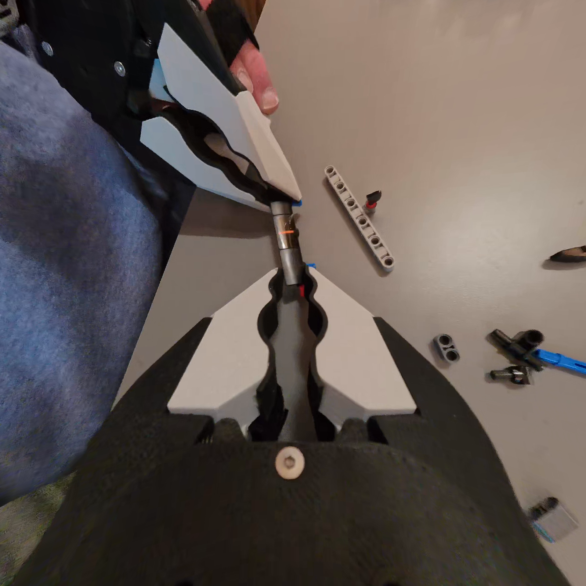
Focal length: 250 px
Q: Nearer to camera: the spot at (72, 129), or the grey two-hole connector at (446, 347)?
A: The grey two-hole connector at (446, 347)
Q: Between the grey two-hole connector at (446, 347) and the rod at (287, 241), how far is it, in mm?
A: 107 millimetres
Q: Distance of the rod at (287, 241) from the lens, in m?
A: 0.156 metres
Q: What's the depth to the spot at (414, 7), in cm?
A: 19.5 centimetres
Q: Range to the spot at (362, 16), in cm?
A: 21.0 centimetres
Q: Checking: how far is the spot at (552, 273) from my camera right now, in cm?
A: 12.6 centimetres
